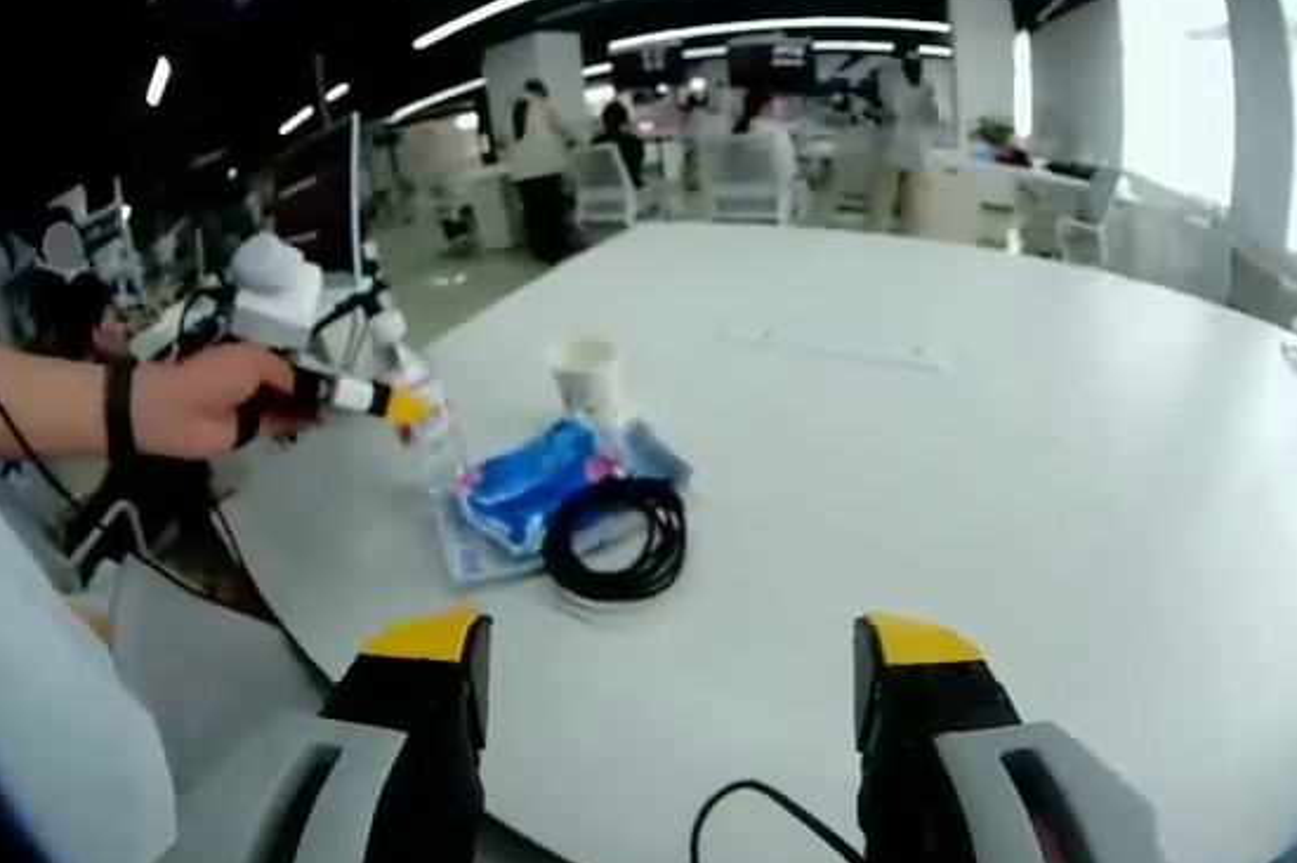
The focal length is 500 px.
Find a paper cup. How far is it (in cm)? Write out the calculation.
Position in the image: (586, 361)
Edges: (559, 386), (618, 378)
Span in the image = sqrt((618 - 559)**2 + (386 - 378)**2) = 60 px
Actual span ~ 5.5 cm
Depth = focal length * actual span / span in the image = 500 * 5.5 / 60 = 45.8 cm
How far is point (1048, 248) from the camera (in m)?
2.371
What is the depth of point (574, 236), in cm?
330.8
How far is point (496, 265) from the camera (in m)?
3.707
